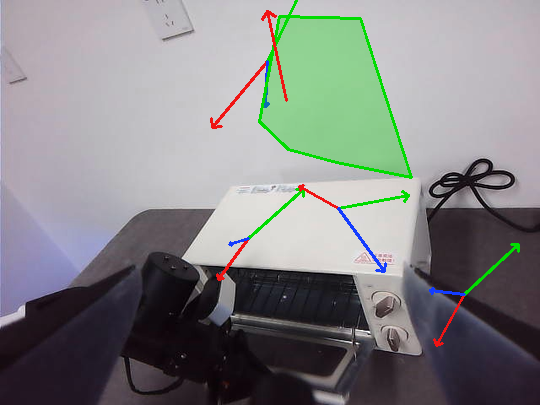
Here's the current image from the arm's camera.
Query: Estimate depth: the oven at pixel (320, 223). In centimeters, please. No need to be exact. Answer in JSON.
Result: {"answer_cm": 59}
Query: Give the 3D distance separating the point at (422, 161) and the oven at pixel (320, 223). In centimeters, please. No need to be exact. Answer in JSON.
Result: {"answer_cm": 31}
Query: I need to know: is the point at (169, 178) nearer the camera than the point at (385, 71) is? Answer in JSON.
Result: {"answer": false}
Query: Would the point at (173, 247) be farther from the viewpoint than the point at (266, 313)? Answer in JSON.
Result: {"answer": true}
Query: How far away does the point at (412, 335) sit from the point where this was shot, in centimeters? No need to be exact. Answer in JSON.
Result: {"answer_cm": 54}
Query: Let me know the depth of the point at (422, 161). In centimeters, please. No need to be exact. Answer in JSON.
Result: {"answer_cm": 77}
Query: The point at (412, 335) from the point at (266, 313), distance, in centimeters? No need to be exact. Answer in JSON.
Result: {"answer_cm": 25}
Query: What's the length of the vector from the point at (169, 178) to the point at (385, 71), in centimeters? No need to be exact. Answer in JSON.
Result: {"answer_cm": 66}
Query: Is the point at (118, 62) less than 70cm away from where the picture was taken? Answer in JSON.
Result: {"answer": false}
